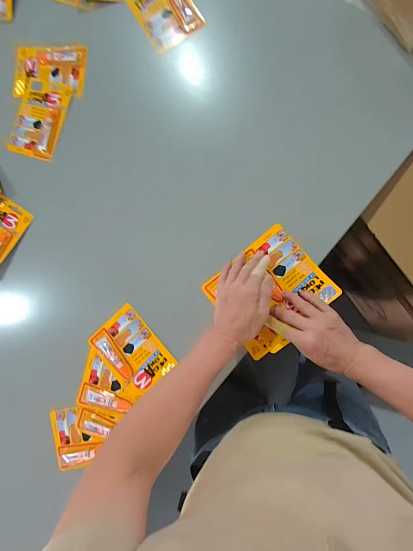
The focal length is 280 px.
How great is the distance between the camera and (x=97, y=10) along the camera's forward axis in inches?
23.21

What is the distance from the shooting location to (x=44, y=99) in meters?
0.589

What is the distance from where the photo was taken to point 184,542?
22.1 cm

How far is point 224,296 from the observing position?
463 millimetres

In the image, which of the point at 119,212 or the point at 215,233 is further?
the point at 215,233

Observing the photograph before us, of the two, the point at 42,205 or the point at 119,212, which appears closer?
the point at 42,205

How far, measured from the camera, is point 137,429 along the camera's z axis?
325mm

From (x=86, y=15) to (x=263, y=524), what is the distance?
0.878 m

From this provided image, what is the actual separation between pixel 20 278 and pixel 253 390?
3.134 feet

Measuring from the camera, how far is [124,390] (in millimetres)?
533

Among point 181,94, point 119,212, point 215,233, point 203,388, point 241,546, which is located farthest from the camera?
point 215,233

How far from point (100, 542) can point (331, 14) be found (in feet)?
2.710

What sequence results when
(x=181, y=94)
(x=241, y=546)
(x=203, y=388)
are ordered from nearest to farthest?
(x=241, y=546) → (x=203, y=388) → (x=181, y=94)

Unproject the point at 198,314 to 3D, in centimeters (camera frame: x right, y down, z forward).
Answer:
(-2.4, 11.5, 82.3)

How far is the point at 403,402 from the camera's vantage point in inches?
14.27

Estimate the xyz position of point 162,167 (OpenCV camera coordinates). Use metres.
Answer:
(-0.110, -0.273, 0.714)

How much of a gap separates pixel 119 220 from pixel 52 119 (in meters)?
0.246

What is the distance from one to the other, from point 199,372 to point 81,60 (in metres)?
0.652

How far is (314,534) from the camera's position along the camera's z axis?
0.678 ft

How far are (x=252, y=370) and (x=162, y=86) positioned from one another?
3.428 ft

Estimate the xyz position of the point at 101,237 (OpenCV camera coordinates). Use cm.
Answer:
(-26.2, -9.6, 70.7)

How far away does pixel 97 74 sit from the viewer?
0.591 meters

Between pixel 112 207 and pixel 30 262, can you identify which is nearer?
pixel 30 262
